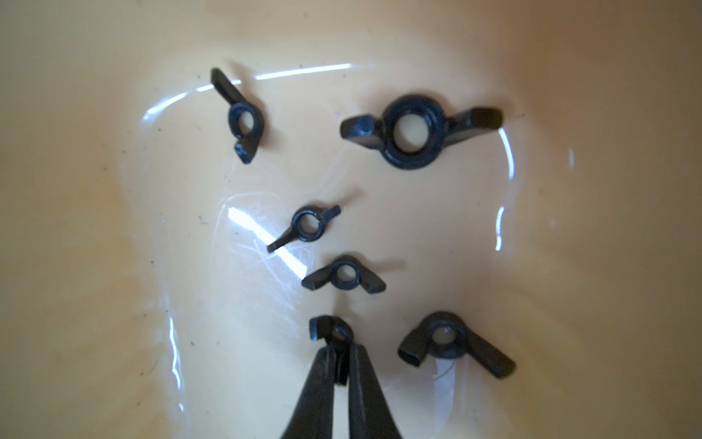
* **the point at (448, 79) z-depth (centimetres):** 7.5
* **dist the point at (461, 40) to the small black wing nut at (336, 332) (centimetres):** 9.9
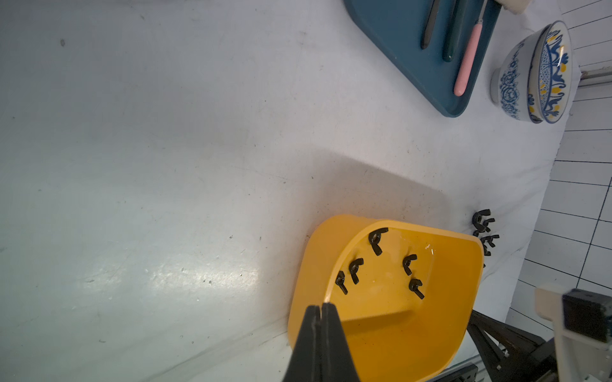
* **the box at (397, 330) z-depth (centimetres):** 28.5
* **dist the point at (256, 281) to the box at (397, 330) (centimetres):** 21.0
